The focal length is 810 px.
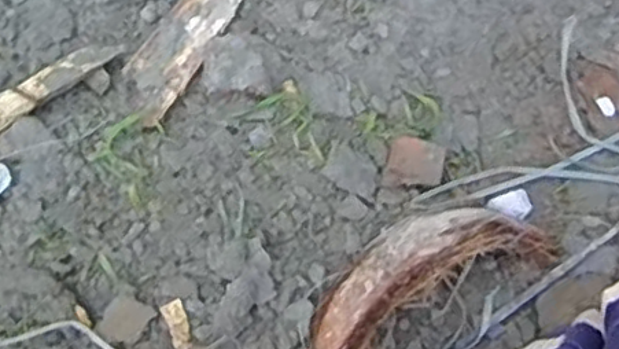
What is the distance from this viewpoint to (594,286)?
67.1cm

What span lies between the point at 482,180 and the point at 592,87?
15.4 centimetres

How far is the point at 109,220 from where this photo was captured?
701 millimetres

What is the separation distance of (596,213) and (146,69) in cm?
43.2

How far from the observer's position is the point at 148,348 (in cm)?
64.6

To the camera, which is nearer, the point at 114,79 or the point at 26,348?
the point at 26,348

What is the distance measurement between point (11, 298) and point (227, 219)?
0.19 meters

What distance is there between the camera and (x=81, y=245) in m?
0.69

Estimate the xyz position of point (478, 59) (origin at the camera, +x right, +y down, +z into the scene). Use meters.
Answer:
(0.167, -0.114, 0.807)

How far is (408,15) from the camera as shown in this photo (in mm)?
818

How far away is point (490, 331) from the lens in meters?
0.67

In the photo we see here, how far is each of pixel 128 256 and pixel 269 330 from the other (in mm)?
139

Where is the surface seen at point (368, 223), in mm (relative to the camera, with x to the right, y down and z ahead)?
(52, 43, 719)

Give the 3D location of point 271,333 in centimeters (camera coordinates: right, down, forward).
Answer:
(-3.1, 12.6, 64.4)

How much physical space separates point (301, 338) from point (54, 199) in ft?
0.84

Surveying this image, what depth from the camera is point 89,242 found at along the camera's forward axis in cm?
69.0

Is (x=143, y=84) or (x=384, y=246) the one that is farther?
(x=143, y=84)

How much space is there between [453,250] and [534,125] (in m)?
0.21

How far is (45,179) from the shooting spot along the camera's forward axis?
724mm

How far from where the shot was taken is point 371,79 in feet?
2.52

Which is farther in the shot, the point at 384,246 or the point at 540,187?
the point at 540,187
